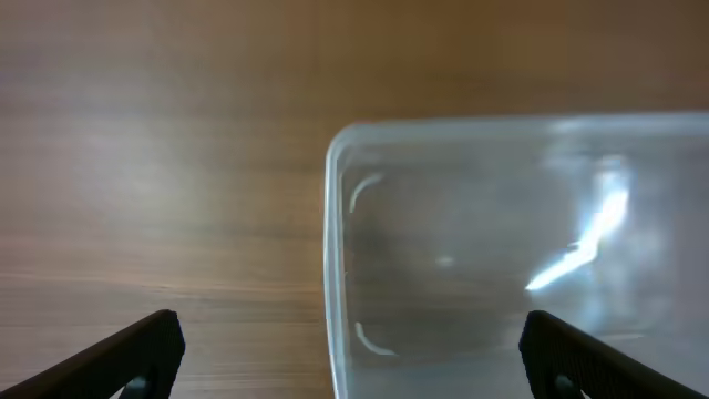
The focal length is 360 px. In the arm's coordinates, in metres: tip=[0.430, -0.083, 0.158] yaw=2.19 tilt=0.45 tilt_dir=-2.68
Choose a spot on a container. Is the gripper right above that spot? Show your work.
Container: at (503, 216)
Spot straight below the gripper: (336, 243)
Gap right in the image ≈ 0.132 m
Gap up in the image ≈ 0.021 m
Image right, in the arm's axes = (cos(yaw), sin(yaw)) = (cos(2.19), sin(2.19)) = (-0.580, 0.814)
Image up, in the arm's axes = (-sin(yaw), cos(yaw)) = (-0.814, -0.580)
Move = gap right × image right + gap up × image up = 0.132 × (-0.580, 0.814) + 0.021 × (-0.814, -0.580) = (-0.094, 0.095) m
New position = tip + move = (0.430, -0.083) + (-0.094, 0.095) = (0.336, 0.012) m
Length of the move = √((-0.094)² + 0.095²) = 0.134 m
Lined up (within 0.02 m)? 0.134 ≥ 0.02, so no
